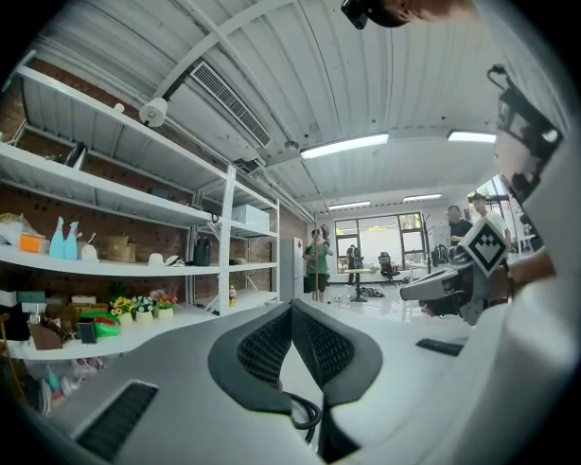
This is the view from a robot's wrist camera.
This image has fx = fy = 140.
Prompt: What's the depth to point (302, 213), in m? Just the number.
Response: 4.467

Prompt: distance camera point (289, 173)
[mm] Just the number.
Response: 2975

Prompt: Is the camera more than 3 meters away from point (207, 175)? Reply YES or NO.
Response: NO.

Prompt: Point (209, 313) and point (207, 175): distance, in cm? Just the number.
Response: 126.7

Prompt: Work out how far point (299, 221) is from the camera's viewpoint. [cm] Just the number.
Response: 503.0

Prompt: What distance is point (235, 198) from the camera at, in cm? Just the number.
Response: 173.4

